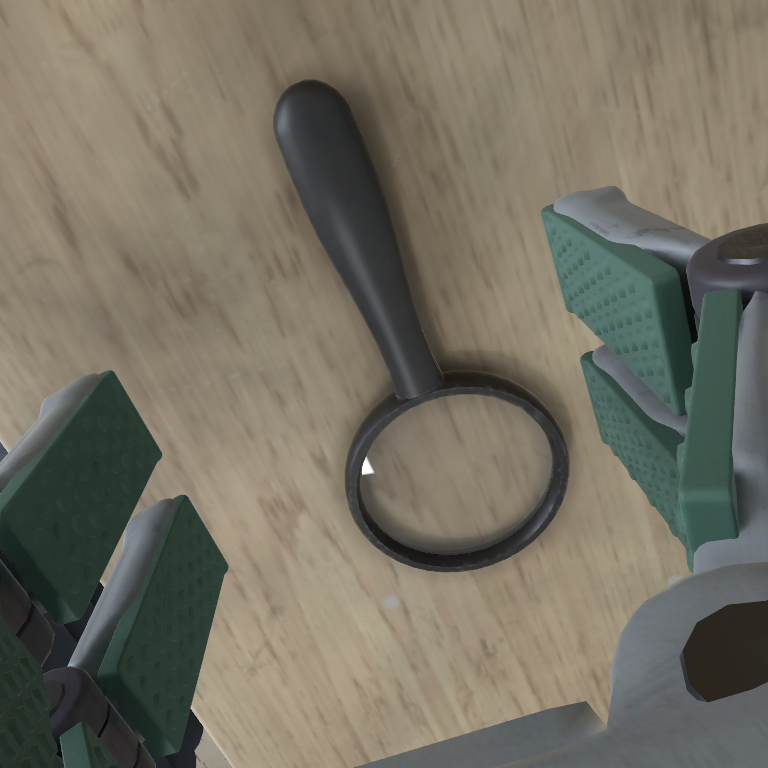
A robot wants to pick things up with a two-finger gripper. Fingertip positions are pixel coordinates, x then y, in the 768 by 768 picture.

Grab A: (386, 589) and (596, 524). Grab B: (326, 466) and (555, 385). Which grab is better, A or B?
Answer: B

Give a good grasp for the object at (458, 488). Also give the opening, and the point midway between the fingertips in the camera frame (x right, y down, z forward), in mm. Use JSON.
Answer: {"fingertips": [[345, 363], [512, 337]], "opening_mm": 59, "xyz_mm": [16, -12, 249]}

